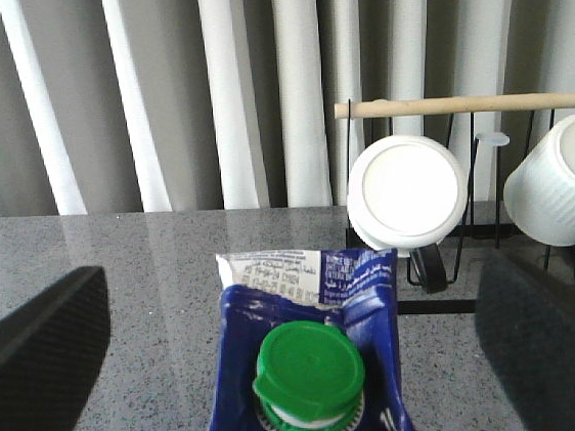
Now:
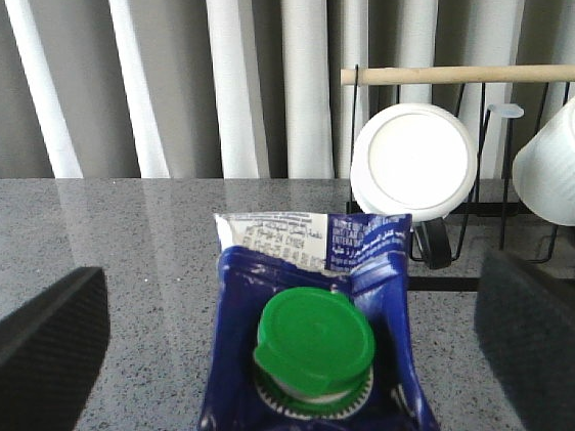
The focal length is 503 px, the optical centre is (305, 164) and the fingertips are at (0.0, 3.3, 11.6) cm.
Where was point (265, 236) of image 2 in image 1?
[262, 274]
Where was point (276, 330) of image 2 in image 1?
[274, 362]
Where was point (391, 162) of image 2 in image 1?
[384, 191]
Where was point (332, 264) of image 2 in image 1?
[325, 298]
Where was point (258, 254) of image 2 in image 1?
[256, 291]
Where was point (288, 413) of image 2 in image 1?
out of view
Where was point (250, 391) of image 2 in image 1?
[251, 419]
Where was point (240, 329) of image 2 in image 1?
[241, 362]
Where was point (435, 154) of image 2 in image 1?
[426, 183]
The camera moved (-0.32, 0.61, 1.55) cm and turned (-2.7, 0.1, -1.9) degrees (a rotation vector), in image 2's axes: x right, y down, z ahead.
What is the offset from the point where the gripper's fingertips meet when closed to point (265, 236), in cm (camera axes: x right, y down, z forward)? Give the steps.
Match in image 1: (262, 274)
Lens distortion: small
With the camera's turn undone = (262, 274) rotated by (2.7, -0.1, 1.9) degrees = (258, 248)
Parallax in y = 248 − 236 = 12 px
Pixels from centre = 248 − 164 = 84 px
Depth = (focal length × move down − pixels from centre × move ahead) ÷ parallax = (503 × 0.61 − 84 × 1.55) ÷ 12 = (306.83 − 130.2) ÷ 12 = 176.63 ÷ 12 = 14.7 cm
Right of the camera = (x − centre x) × depth ÷ focal length = (265 − 305) × 14.7 ÷ 503 = -1.2 cm
Down from the camera = (y − centre y) × depth ÷ focal length = (236 − 164) × 14.7 ÷ 503 = 2.1 cm
From the fingertips = (right, down, depth) − fingertips = (-1.2, 2.1, 14.7) − (0.0, 3.3, 11.6) = (-1.2, -1.2, 3.1) cm
Between the fingers? no
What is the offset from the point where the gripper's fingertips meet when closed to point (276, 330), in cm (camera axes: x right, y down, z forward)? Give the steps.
Match in image 1: (274, 362)
Lens distortion: small
With the camera's turn undone = (274, 362) rotated by (2.7, -0.1, 1.9) degrees = (268, 334)
Parallax in x = 268 − 276 = -8 px, too small to triangulate
Estimated depth ≈ 12.6 cm
Right of the camera = (x − centre x) × depth ÷ focal length = (276 − 305) × 12.6 ÷ 503 = -0.7 cm
Down from the camera = (y − centre y) × depth ÷ focal length = (330 − 164) × 12.6 ÷ 503 = 4.2 cm
From the fingertips = (right, down, depth) − fingertips = (-0.7, 4.2, 12.6) − (0.0, 3.3, 11.6) = (-0.7, 0.9, 1.0) cm
Between the fingers? maybe
